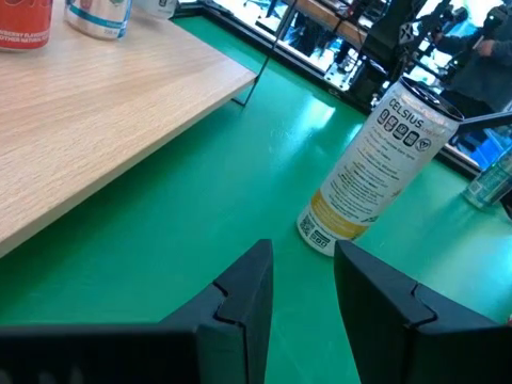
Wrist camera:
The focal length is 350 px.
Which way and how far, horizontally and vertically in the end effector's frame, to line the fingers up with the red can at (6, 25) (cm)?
Move 18.6 centimeters to the left and 8.4 centimeters up.
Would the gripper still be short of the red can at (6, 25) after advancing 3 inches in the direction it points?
yes
